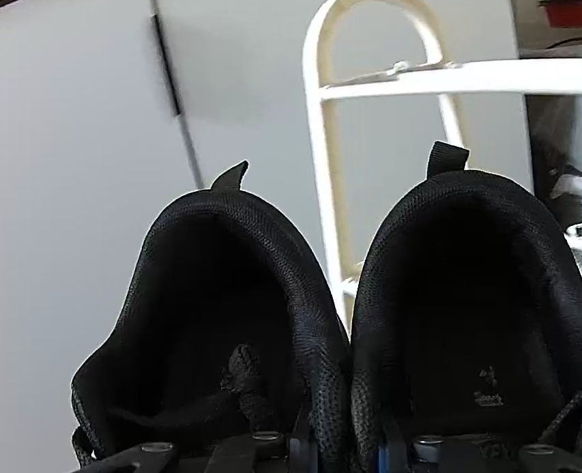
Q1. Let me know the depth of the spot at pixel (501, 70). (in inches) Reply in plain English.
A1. The z-distance from the camera to the spot at pixel (501, 70) is 10.0 in.

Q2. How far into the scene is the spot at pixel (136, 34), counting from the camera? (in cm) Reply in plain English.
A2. Seen from the camera, the spot at pixel (136, 34) lies at a depth of 52.2 cm.

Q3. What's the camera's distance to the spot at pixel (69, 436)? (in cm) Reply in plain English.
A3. The range from the camera to the spot at pixel (69, 436) is 60.5 cm.

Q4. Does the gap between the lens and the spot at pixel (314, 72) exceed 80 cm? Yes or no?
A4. no

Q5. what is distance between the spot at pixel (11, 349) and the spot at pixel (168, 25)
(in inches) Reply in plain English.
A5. The segment joining the spot at pixel (11, 349) and the spot at pixel (168, 25) has a length of 16.9 in.

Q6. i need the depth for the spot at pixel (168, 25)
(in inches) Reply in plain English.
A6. Relative to the camera, the spot at pixel (168, 25) sits at a depth of 20.9 in.

